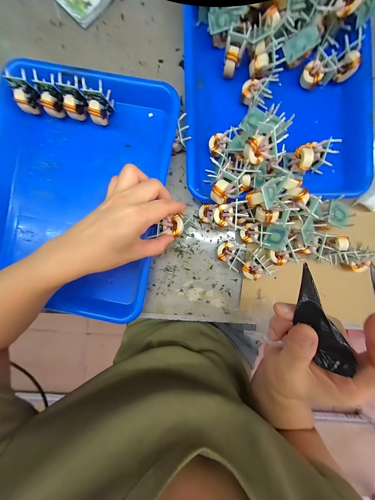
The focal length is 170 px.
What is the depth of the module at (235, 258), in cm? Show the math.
Edges: (217, 247), (245, 262)
Physical span ≈ 4.7 cm
Span in the image = √((245 − 217)² + (262 − 247)²) = 32 px
Depth = focal length × physical span ÷ span in the image = 170 × 4.7 ÷ 32 = 25.0 cm
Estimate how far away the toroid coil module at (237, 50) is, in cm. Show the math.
Edges: (243, 22), (227, 78)
Physical span ≈ 8.1 cm
Span in the image = √((243 − 227)² + (78 − 22)²) = 58 px
Depth = focal length × physical span ÷ span in the image = 170 × 8.1 ÷ 58 = 23.7 cm
